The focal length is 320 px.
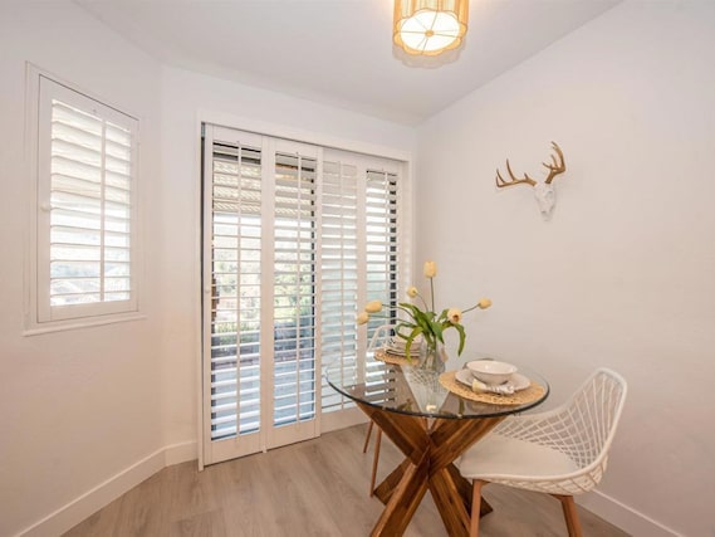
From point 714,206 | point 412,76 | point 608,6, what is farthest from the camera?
point 412,76

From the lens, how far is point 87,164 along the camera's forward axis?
5.49ft

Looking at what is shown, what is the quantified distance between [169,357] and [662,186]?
9.19ft

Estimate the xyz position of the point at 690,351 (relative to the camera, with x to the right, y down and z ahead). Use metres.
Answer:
(1.40, 0.35, 1.30)

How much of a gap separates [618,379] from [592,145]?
1151 millimetres

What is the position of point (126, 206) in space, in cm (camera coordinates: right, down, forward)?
(-128, -34, 186)

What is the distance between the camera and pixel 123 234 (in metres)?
1.83

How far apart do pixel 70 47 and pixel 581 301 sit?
112 inches

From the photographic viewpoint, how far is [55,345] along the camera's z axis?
158 cm

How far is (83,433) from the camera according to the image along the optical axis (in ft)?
5.55

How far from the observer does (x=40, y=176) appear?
4.92ft

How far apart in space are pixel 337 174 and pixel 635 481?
251 centimetres

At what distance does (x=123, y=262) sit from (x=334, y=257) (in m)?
1.29

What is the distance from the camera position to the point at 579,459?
4.28ft

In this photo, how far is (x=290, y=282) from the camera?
232 centimetres

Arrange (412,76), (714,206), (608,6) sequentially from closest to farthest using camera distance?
(714,206) < (608,6) < (412,76)

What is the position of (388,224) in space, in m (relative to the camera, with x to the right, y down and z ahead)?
(0.28, -0.38, 2.76)

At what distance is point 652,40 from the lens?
1392 millimetres

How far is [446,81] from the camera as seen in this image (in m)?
2.19

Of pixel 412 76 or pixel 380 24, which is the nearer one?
pixel 380 24

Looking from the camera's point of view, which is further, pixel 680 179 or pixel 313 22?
pixel 313 22

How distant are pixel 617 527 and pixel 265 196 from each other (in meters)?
2.67

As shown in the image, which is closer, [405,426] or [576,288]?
[405,426]
